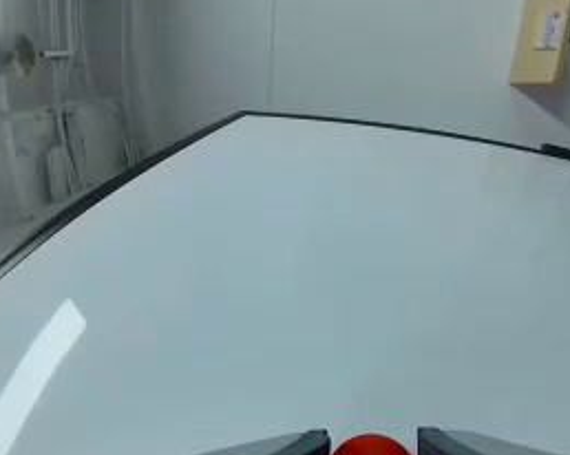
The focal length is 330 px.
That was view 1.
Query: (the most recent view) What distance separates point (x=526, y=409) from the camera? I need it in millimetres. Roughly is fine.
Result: 111
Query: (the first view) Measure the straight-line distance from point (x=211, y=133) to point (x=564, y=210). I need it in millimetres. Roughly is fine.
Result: 493
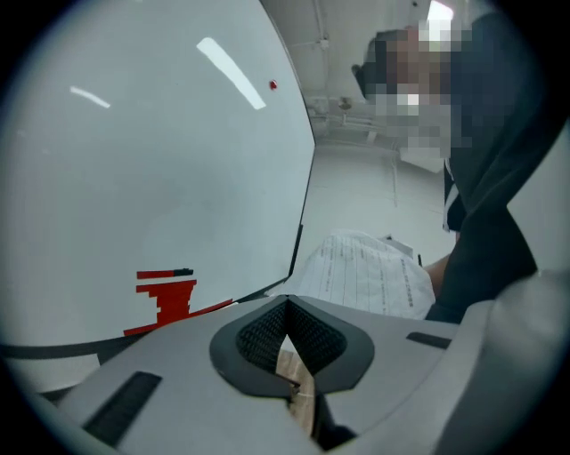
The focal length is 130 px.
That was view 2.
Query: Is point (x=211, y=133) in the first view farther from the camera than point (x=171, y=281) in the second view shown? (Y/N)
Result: Y
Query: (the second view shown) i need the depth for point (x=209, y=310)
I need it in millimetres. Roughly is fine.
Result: 254
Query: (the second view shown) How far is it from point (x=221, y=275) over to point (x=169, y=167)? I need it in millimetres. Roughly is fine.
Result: 241
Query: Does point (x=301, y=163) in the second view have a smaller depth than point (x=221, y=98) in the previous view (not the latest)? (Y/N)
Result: Y
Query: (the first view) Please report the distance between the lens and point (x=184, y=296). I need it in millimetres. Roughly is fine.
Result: 190
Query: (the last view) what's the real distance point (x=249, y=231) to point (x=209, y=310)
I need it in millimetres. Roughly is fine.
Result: 220
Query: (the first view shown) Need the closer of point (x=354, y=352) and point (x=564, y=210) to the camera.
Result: point (x=354, y=352)
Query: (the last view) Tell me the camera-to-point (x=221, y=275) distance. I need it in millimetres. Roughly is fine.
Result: 287
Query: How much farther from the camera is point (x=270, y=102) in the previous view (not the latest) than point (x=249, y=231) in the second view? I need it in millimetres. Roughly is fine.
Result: 1714
